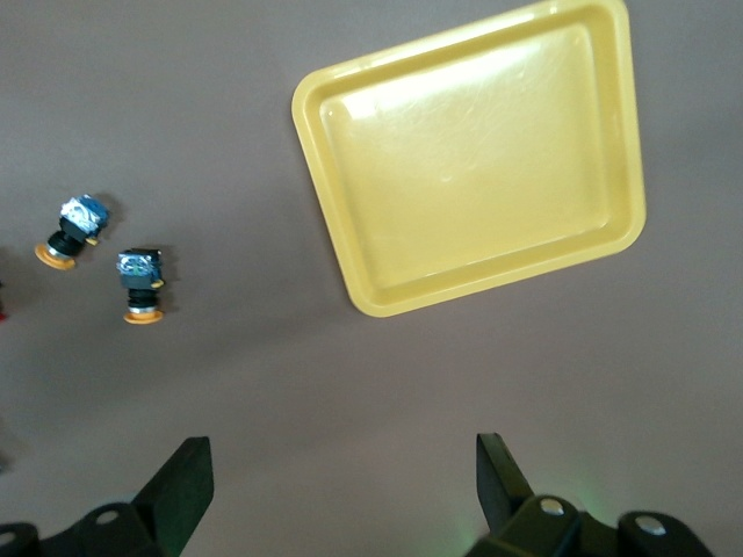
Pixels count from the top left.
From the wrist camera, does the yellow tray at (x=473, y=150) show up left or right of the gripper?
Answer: From what I can see, right.
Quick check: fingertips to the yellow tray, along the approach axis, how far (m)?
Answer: The yellow tray: 0.338 m.
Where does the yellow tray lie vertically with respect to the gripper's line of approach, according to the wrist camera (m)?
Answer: You need 0.162 m up.
